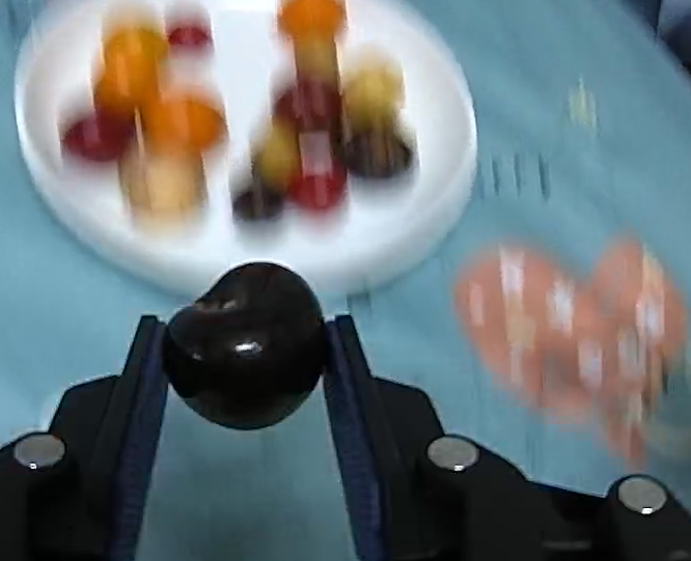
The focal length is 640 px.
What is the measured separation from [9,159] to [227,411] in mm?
259

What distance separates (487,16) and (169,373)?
43.1 centimetres

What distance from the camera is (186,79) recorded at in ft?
1.192

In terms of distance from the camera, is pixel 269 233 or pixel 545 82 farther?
pixel 545 82

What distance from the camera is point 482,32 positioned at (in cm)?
44.6

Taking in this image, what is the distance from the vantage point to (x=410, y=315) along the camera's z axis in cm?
31.9

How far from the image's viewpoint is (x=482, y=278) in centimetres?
34.4

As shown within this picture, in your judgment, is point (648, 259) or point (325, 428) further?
point (648, 259)

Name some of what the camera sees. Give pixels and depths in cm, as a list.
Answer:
- dark plum (244, 358): 11.3 cm
- white plate (410, 228): 32.0 cm

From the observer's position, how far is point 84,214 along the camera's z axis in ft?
0.890

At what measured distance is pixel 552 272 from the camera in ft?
1.152

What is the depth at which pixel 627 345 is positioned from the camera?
1.107 feet

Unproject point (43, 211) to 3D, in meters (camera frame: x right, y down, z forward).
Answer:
(-0.152, -0.032, 0.295)

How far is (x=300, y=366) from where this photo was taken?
0.118 m

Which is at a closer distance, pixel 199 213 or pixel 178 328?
pixel 178 328

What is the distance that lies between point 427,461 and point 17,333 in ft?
0.783

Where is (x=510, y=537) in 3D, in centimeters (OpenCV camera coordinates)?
(2.1, 3.2, 7.2)

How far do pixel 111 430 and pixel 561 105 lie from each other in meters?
0.411
